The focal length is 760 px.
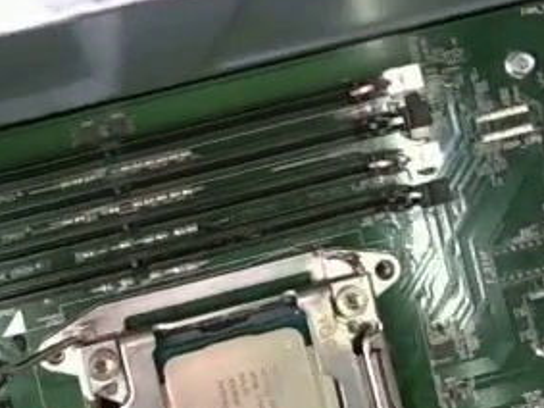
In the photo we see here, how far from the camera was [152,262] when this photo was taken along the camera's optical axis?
8.15 inches

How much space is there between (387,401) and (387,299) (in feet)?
0.090

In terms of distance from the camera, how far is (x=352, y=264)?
0.214m

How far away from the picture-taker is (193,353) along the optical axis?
0.666ft

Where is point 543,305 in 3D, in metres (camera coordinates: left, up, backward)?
(-0.075, -0.028, -0.230)

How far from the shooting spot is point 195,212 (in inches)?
8.21

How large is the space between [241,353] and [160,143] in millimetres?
60

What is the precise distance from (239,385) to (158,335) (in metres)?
0.025

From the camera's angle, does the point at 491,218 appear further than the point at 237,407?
Yes

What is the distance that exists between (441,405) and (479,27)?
107 mm

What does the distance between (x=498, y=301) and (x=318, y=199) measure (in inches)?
2.35

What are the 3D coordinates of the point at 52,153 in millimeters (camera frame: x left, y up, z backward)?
(60, 14, -201)

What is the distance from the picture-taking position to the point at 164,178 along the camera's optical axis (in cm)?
20.6

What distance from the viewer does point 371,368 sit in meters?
0.214

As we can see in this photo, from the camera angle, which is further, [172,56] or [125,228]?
[125,228]

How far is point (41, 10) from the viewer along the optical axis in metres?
0.059

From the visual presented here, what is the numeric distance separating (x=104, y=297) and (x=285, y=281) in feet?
0.163

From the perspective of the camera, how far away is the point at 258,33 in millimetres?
163

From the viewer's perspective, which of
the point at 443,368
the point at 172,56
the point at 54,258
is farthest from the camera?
the point at 443,368

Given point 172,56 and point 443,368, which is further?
point 443,368

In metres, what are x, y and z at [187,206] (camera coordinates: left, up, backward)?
(0.023, -0.001, -0.208)

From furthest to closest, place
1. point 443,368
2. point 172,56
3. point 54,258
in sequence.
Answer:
point 443,368 > point 54,258 > point 172,56

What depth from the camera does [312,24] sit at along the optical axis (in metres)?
0.170
